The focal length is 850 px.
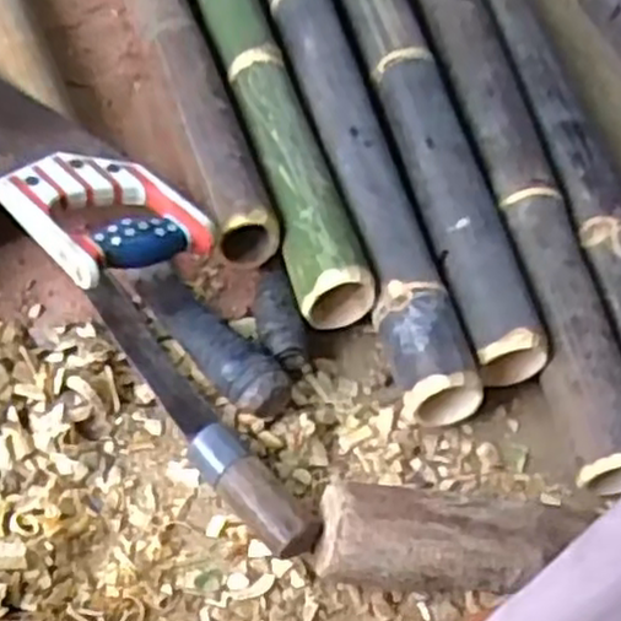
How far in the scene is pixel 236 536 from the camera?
0.59 m

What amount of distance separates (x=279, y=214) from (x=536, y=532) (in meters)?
0.31

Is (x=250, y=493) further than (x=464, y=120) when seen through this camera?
No

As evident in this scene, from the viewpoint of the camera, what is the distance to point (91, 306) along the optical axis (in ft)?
2.24

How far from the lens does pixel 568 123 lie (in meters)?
0.84

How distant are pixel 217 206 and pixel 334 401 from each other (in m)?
0.18

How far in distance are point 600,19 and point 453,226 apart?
1.241ft

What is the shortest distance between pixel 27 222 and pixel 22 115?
12.0 cm

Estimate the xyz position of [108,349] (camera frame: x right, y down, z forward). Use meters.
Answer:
(-0.157, 0.029, 0.655)

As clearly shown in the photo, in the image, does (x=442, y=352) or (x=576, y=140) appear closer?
(x=442, y=352)

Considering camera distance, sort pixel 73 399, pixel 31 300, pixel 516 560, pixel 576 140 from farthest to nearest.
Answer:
pixel 576 140 → pixel 31 300 → pixel 73 399 → pixel 516 560

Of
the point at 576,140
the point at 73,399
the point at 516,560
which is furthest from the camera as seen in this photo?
the point at 576,140

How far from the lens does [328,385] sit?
0.69 metres

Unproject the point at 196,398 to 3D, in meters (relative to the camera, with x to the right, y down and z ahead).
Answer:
(-0.086, 0.066, 0.643)

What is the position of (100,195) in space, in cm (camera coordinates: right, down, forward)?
(-16.8, -8.9, 68.3)

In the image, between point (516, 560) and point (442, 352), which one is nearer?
point (516, 560)

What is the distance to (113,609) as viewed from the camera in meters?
0.54

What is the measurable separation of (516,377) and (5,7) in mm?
583

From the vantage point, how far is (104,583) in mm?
550

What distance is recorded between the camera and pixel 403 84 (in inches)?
32.94

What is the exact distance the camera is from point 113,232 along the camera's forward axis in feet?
2.12

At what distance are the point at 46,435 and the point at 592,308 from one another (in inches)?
16.44

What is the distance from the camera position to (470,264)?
722 millimetres
